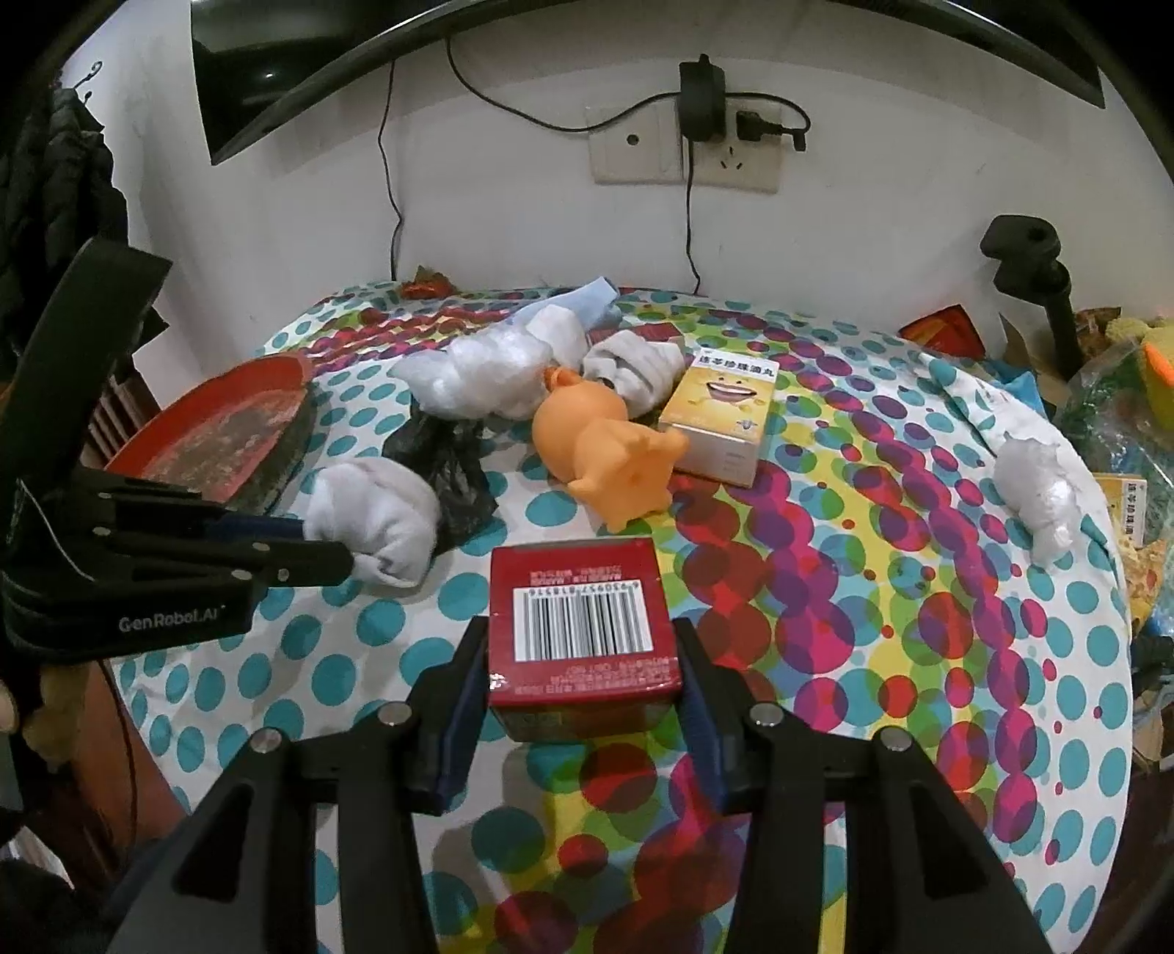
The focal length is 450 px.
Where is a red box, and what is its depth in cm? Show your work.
Pixel: (580, 630)
Opposite edges: (489, 647), (674, 632)
Apparent size = √((674 − 489)² + (647 − 632)²) = 186 px
True size ≈ 4.3 cm
Depth = focal length × true size ÷ apparent size = 450 × 4.3 ÷ 186 = 10.4 cm
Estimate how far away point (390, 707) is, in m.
0.074
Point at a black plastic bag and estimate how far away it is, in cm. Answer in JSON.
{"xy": [438, 448], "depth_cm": 22.5}
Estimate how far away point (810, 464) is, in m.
0.224
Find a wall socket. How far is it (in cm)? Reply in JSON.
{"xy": [731, 164], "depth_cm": 28.6}
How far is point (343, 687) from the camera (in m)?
0.162
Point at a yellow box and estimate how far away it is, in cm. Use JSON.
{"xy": [719, 405], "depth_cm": 21.7}
